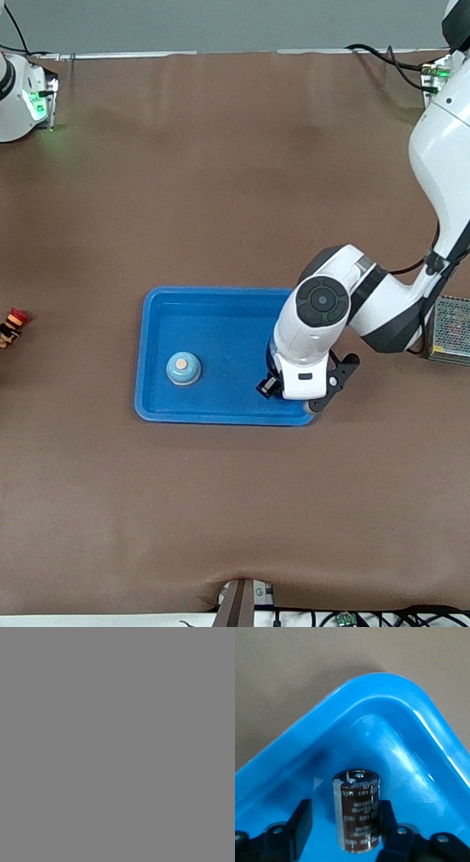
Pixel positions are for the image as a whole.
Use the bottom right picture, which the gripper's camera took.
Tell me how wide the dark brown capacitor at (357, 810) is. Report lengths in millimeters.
27 mm
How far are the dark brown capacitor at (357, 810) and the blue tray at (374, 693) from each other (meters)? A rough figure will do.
0.07 m
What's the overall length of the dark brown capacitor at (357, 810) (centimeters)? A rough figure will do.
5 cm
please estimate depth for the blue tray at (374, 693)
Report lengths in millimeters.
115 mm
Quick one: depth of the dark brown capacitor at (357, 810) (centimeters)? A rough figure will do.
13 cm
